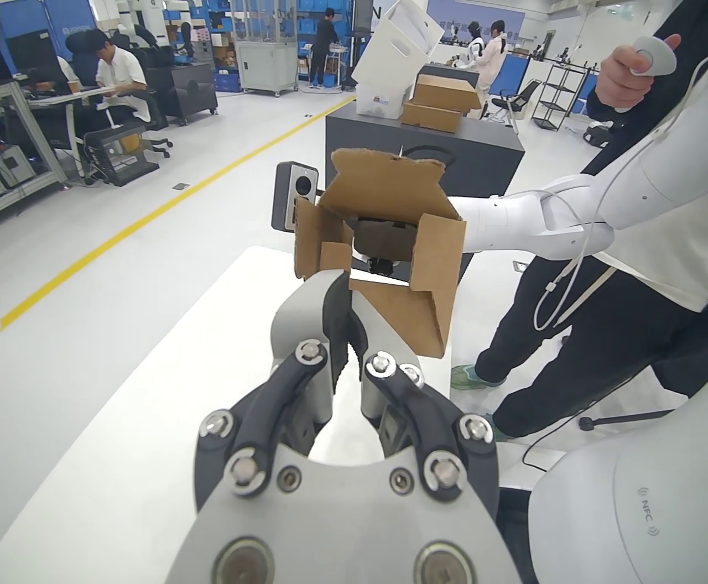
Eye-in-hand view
Query: For the log: distance between the point at column 516, row 99 and the point at column 156, row 407, in centimetres? Digits only.
Result: 623.5
Query: Is the point at column 156, row 407 at a shallower depth than the point at column 134, row 176? Answer yes or no.
Result: yes
Query: Say the depth of the point at column 516, row 99. [centimetres] Digits only.
Result: 432.8
Query: At what distance from the camera does the point at column 515, row 243 appear, in centimetres? Digits only.
Result: 38.4
Query: Can you tell how far the point at column 437, row 260 is from the camera, in centimetres? Digits only.
Result: 13.6
Query: The point at column 515, row 243 and the point at column 473, row 205: distance, in centimetres? Digits only.
Result: 9.1
Query: Estimate the distance that separates the point at column 437, row 260 and the point at column 134, row 176. [centimetres] Digits only.
Result: 327.2
Query: Compared with the point at column 250, row 142, is the point at column 473, row 205 farther from the camera? Answer yes or no.
Result: no
